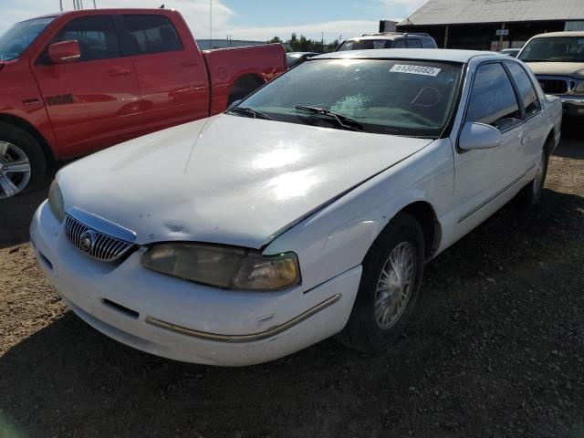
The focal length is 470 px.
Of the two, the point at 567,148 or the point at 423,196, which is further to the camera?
the point at 567,148

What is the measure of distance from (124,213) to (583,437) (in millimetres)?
2174

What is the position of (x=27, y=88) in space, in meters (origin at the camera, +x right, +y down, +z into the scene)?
(-2.49, -1.23, 4.47)

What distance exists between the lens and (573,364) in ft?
8.04

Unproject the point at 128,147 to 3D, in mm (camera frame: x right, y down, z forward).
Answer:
(-1000, -437, 2895)

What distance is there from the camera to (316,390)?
7.32 feet

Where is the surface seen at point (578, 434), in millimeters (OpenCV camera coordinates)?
(1220, 920, 2021)

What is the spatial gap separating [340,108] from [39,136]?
323 cm

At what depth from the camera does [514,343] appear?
2602 millimetres

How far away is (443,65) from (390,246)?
1567 millimetres

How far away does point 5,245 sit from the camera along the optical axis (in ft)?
12.1

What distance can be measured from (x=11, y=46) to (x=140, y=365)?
403cm

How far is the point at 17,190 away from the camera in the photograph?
4.61m

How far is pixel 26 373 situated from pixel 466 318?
2386mm

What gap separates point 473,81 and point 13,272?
3317 mm

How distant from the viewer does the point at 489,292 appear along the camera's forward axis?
3135mm

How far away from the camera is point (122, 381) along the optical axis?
7.34ft

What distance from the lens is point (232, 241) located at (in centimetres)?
181

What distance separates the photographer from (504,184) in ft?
11.6

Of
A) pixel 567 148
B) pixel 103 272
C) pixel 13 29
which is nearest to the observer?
pixel 103 272

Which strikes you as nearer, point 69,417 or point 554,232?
point 69,417

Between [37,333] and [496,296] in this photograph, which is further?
[496,296]

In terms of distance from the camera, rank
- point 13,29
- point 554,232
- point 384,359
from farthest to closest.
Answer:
1. point 13,29
2. point 554,232
3. point 384,359
